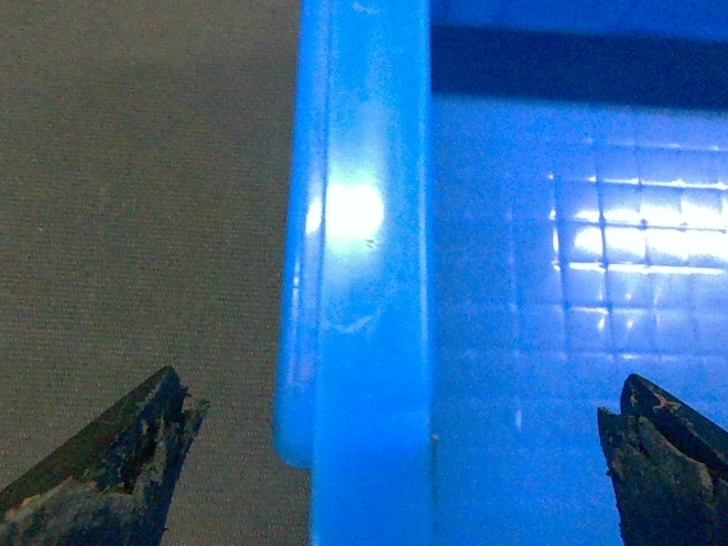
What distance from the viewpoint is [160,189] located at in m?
0.242

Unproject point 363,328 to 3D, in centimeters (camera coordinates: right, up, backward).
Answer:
(0.0, -0.8, -7.0)

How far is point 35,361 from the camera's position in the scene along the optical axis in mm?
217

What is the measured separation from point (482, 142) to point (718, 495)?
20.5 cm

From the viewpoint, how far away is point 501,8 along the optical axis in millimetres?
258

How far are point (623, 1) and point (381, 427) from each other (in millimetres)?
271

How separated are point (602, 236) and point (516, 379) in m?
0.083

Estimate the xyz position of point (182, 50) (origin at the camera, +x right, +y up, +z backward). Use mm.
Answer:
(-94, 115, -264)

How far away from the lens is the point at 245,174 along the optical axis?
24.7cm

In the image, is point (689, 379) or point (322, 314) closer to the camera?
point (322, 314)

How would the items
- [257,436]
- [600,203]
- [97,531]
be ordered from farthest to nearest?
1. [600,203]
2. [257,436]
3. [97,531]

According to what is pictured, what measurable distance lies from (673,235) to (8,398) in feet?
1.012

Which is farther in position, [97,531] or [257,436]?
[257,436]

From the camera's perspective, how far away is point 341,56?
7.8cm

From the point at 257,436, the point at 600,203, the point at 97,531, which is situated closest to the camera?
the point at 97,531

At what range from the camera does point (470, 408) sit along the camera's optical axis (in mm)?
220

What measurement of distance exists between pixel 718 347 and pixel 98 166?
0.985ft

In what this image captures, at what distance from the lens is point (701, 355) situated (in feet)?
0.765

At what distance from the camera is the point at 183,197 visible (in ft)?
0.792

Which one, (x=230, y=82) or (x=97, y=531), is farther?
(x=230, y=82)

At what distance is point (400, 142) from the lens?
0.075m

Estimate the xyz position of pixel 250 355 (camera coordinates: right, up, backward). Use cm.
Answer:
(-4.9, -3.6, -22.4)

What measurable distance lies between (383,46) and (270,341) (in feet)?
0.549
